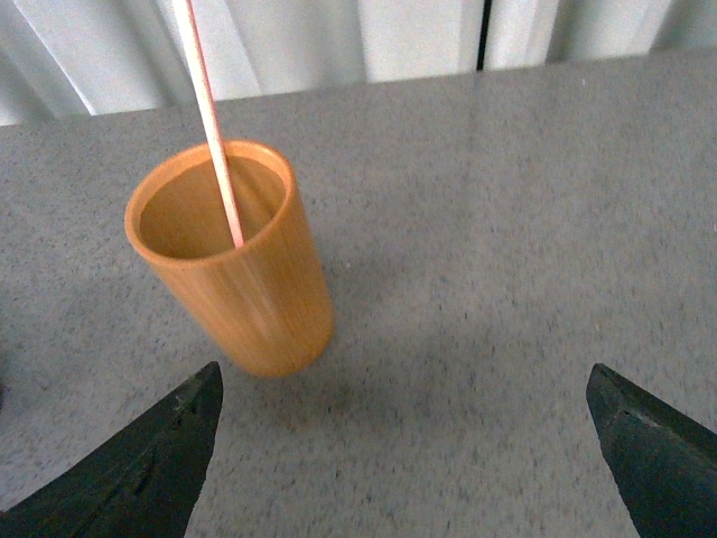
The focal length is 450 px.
distance from the point at x=334, y=365 to the holder at x=233, y=263 is roughly 0.124 m
From the lens, the holder at x=233, y=263 is about 0.188 m away.
Of the point at x=623, y=234 and the point at x=9, y=129, the one nearer the lens is the point at x=623, y=234.
From where the picture was taken, the point at x=599, y=359 is about 0.272 m away.
Depth-wise, of the point at x=150, y=498 and the point at x=334, y=365, the nearer is the point at x=150, y=498.
From where the picture was taken, the point at x=663, y=367 is about 0.265 m away.
